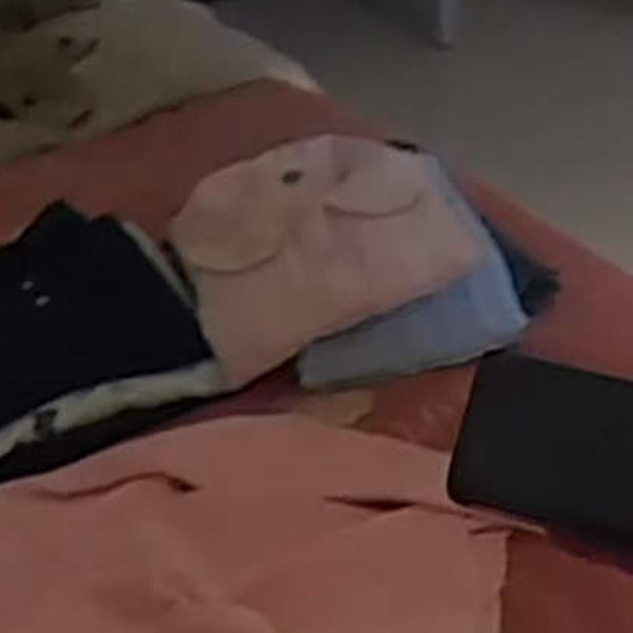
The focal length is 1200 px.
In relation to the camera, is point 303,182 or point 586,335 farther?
point 303,182

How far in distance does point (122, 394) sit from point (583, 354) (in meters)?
0.38

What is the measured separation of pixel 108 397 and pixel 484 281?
0.33 meters

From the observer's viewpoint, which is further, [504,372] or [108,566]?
[108,566]

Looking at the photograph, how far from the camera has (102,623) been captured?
803 mm

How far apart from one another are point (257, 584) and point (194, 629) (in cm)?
5.3

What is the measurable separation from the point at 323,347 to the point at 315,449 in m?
0.11

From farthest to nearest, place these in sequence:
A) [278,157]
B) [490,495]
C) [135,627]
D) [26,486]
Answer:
[278,157], [26,486], [135,627], [490,495]

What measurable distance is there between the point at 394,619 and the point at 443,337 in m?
0.31

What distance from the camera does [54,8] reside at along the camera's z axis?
5.795ft

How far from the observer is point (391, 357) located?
1.01 metres

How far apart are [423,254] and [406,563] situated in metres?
0.33

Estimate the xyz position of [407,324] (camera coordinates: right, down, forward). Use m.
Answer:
(0.076, 0.007, 1.005)

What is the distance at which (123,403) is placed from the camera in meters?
0.98

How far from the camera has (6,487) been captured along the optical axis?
931 millimetres

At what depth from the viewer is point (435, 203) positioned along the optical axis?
110.1 centimetres

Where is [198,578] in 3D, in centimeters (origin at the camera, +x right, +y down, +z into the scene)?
(-7.9, 17.5, 80.0)

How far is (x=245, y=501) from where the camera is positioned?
0.87m

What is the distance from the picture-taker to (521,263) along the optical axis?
1.08 metres

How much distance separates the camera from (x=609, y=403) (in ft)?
1.48

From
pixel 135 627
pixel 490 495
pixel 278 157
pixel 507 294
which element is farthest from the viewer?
pixel 278 157

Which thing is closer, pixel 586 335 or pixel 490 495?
pixel 490 495

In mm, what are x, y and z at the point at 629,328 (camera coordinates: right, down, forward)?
(267, 9, 1014)
